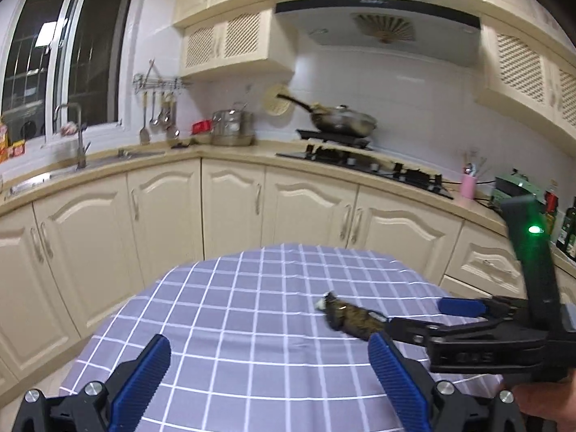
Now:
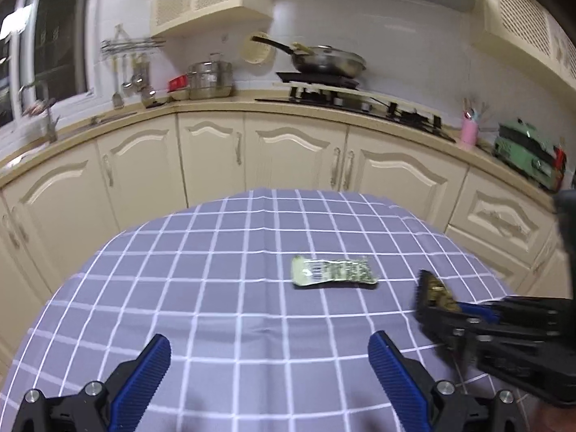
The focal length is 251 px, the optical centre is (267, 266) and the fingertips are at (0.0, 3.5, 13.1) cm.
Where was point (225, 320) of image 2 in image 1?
[276, 337]
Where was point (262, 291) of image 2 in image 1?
[300, 322]
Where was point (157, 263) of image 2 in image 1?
[214, 296]
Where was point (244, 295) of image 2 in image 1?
[287, 323]
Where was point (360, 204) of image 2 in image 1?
[368, 259]
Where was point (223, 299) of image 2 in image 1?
[272, 325]
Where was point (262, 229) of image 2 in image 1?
[295, 276]
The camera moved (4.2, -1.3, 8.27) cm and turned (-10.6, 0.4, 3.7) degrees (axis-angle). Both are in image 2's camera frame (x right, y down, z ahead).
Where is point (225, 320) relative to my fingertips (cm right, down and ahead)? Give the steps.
In image 1: (276, 337)
Lens distortion: small
With the camera's turn undone = (276, 337) rotated by (10.6, -0.4, -3.7) degrees = (277, 288)
Parallax in x = 277 - 225 = 52 px
Pixels from centre = 277 - 267 = 10 px
Depth = (focal length * move right - pixels from centre * move ahead) / parallax = (251 * 4.2 - 10 * 8.27) / 52 = (1054.2 - 82.7) / 52 = 971.5 / 52 = 18.7 cm
Right of the camera ~ -3.3 cm
Down from the camera ~ 4.1 cm
Offset = (right, down, depth) - fingertips = (-3.3, 4.1, 18.7) - (0.0, 3.5, 13.1) = (-3.3, 0.6, 5.6) cm
Would the fingertips close on that exact spot? no
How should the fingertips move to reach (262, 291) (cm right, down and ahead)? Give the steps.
In image 1: (300, 322)
Lens distortion: small
With the camera's turn undone = (300, 322) rotated by (10.6, -0.4, -3.7) degrees = (299, 273)
Parallax in x = 299 - 262 = 37 px
Pixels from centre = 299 - 267 = 32 px
Depth = (focal length * move right - pixels from centre * move ahead) / parallax = (251 * 4.2 - 32 * 8.27) / 37 = (1054.2 - 264.64) / 37 = 789.56 / 37 = 21.3 cm
Right of the camera = (x - centre x) * depth / focal length = (262 - 267) * 21.3 / 251 = -0.4 cm
Down from the camera = (y - centre y) * depth / focal length = (291 - 266) * 21.3 / 251 = 2.1 cm
Offset = (right, down, depth) - fingertips = (-0.4, 2.1, 21.3) - (0.0, 3.5, 13.1) = (-0.4, -1.4, 8.2) cm
Would the fingertips close on that exact spot? no
